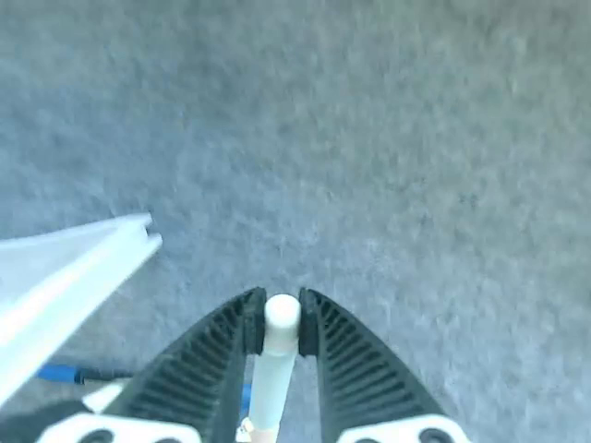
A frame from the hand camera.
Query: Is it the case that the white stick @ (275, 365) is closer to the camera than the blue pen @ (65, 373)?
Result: Yes.
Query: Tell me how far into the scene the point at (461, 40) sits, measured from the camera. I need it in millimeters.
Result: About 259 millimeters.
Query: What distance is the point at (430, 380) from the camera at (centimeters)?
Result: About 23.9 centimeters.
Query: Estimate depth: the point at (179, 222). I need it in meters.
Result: About 0.264 meters.
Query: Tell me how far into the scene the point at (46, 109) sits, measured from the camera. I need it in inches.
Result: About 11.2 inches.
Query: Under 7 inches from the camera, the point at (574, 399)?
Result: No.
